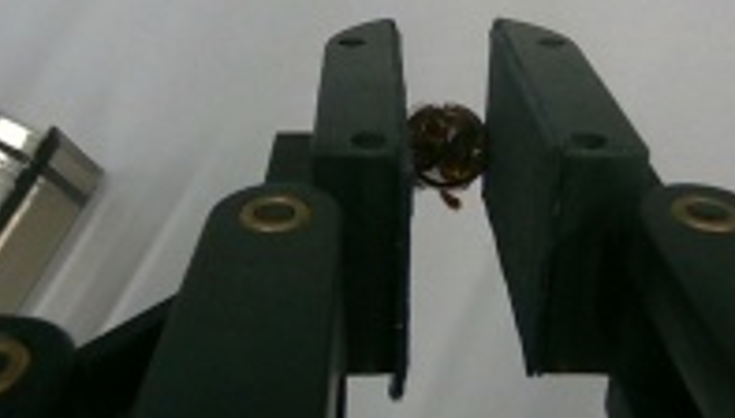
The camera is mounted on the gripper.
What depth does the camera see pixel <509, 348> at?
154 millimetres
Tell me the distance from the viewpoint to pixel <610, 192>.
74 millimetres
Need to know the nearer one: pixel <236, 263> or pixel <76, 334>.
pixel <236, 263>
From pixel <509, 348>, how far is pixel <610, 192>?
85 millimetres
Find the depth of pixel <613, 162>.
74 millimetres
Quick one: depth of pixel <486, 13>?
169 millimetres
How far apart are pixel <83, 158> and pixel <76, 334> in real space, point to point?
33 millimetres
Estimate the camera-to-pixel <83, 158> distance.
151 millimetres
